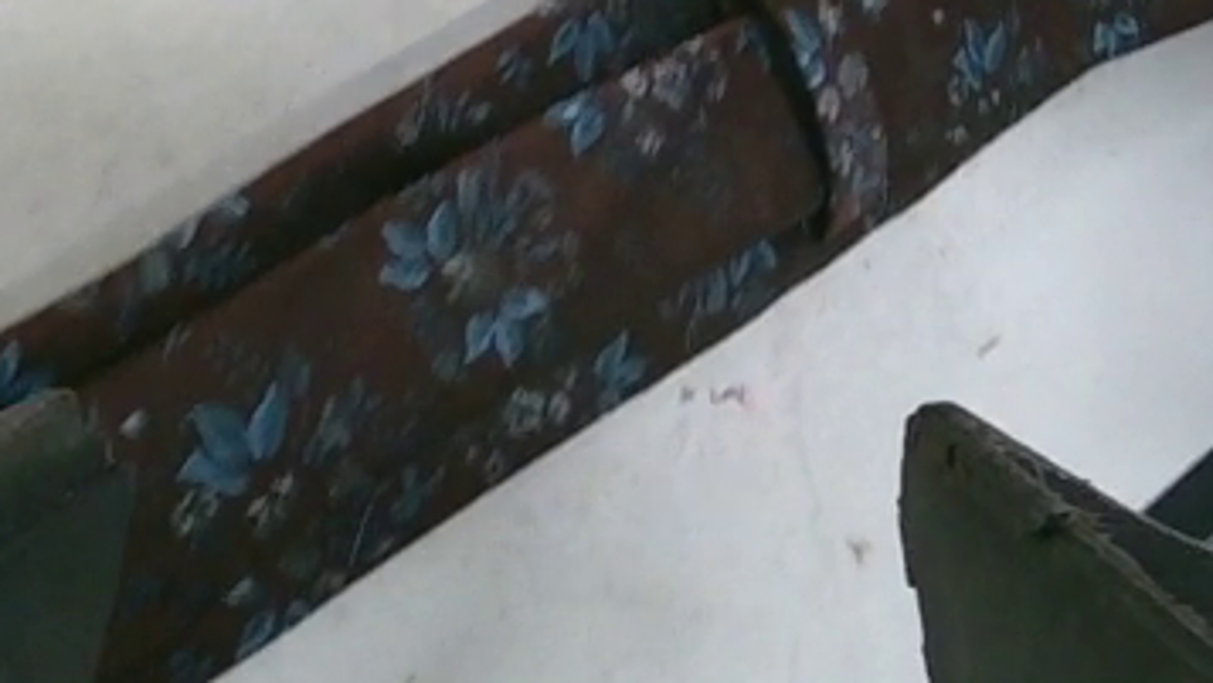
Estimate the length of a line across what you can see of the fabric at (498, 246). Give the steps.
Real size ≈ 5.5 cm
Endpoints: (405, 90), (599, 414)
Size in pixels = sqrt((599 - 405)^2 + (414 - 90)^2) = 378 px
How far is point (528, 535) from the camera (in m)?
0.223
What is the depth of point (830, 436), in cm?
26.0
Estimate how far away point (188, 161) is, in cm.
18.9
